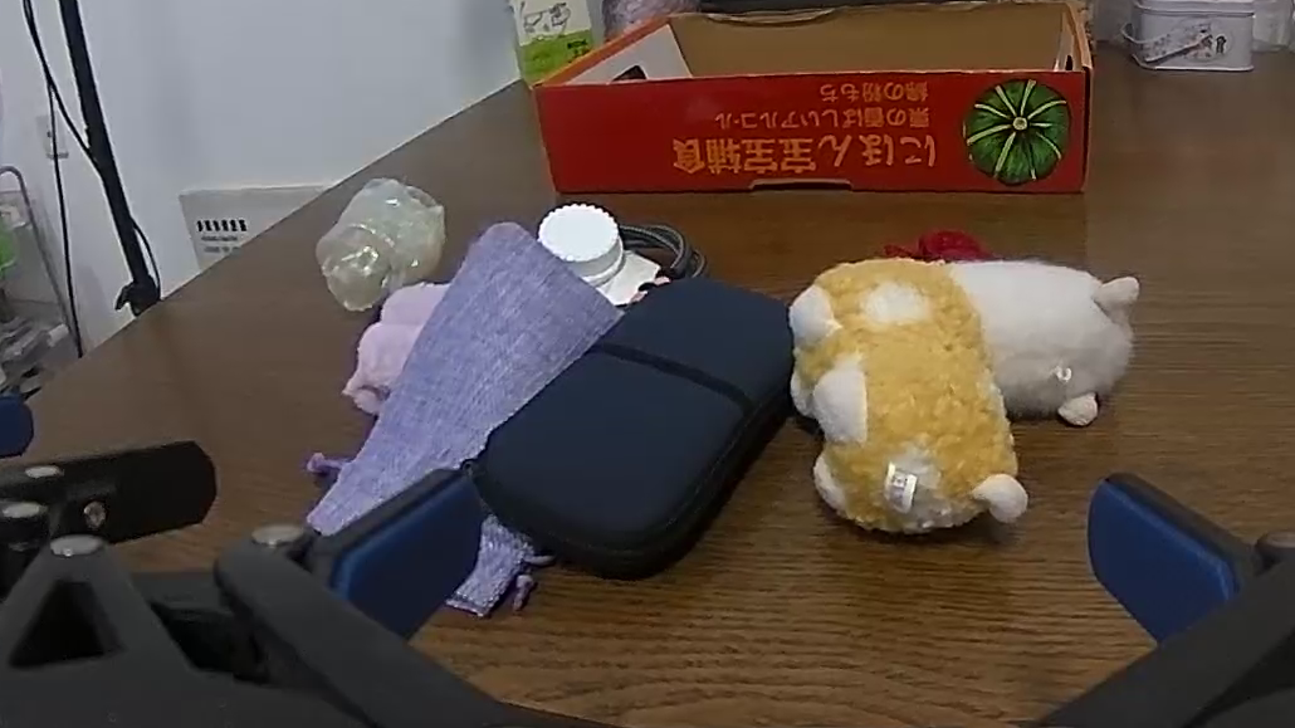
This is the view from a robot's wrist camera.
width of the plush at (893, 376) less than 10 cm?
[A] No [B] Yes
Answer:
B
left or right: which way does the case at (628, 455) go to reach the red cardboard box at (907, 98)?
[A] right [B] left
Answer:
A
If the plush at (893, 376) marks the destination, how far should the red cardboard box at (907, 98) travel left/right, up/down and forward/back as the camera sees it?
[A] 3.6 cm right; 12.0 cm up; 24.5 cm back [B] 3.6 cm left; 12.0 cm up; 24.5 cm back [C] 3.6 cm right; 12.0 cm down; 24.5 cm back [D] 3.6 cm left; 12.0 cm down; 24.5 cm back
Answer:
D
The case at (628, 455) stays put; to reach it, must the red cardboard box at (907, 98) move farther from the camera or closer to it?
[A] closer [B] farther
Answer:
A
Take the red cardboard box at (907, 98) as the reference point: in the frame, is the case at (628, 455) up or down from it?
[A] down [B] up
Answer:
A
